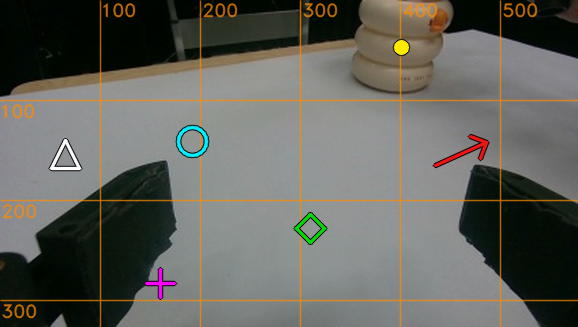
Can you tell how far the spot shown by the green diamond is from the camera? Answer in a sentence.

It's roughly 196 millimetres from the lens.

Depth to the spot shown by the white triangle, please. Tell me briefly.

251 millimetres from the camera.

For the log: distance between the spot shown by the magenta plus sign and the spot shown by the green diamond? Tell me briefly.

Approximately 94 millimetres.

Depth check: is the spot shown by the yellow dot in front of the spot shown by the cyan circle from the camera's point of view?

No.

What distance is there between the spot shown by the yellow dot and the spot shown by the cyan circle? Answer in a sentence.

The distance is about 243 millimetres.

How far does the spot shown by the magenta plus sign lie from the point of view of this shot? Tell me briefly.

Looks like 164 millimetres.

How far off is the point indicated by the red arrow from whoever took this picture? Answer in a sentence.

The point indicated by the red arrow sits about 282 millimetres away.

